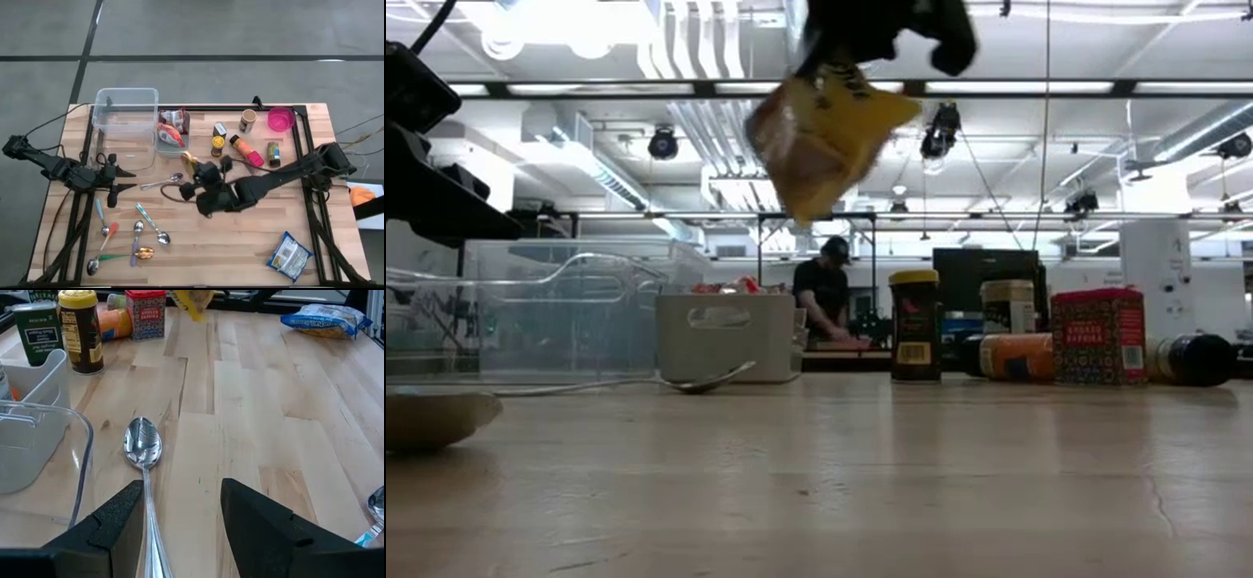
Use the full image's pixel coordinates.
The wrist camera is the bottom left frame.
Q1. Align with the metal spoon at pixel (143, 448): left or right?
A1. left

